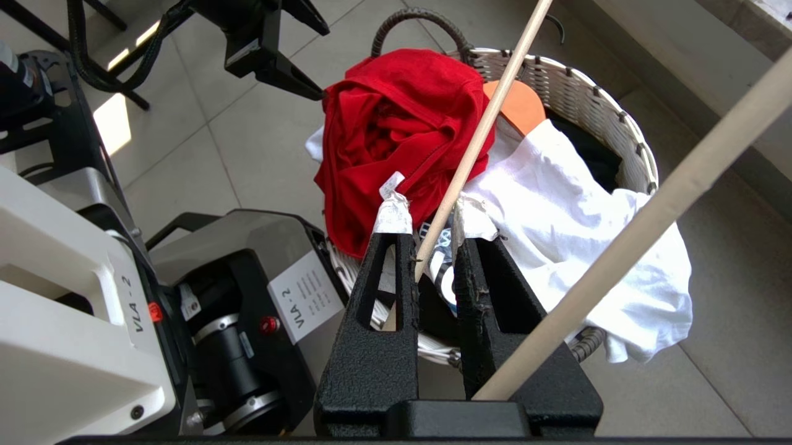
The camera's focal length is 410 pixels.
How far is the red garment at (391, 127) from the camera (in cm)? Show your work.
True size ≈ 23.0 cm
Edge pixels: (336, 245), (429, 50)
Size in the image = √((429 − 336)² + (245 − 50)²) = 216 px
Depth = focal length × true size ÷ size in the image = 410 × 23.0 ÷ 216 = 43.7 cm
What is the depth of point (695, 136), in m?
0.662
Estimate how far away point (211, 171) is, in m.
1.049
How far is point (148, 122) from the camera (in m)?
1.185
